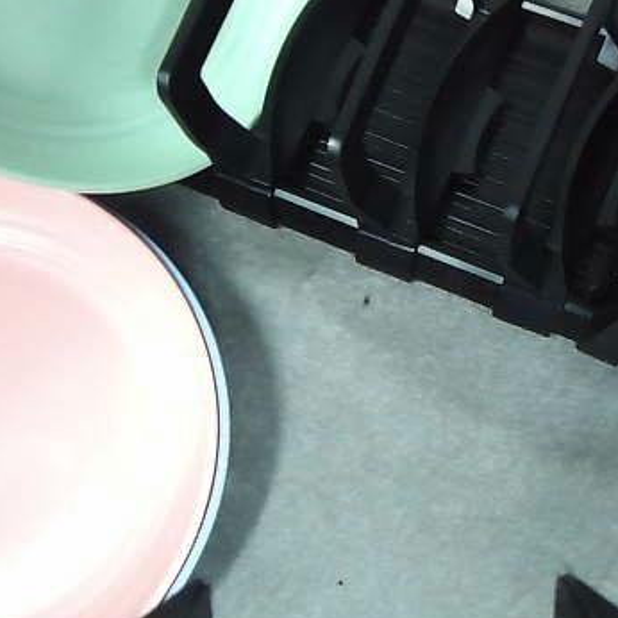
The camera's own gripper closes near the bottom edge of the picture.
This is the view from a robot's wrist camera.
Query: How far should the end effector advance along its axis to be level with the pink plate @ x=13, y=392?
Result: Roughly 7.4 inches.
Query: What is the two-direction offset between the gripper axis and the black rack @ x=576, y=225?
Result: Right 2.7 inches / up 1.2 inches.
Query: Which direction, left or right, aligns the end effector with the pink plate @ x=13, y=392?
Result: Left.
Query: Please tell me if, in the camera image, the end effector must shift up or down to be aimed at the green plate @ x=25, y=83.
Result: Up.
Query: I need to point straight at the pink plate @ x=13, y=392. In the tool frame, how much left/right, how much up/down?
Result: Left 5.5 inches / down 1.3 inches.
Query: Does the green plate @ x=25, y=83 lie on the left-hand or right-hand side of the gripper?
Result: Left.
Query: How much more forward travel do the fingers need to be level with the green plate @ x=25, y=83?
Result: Roughly 7.7 inches.
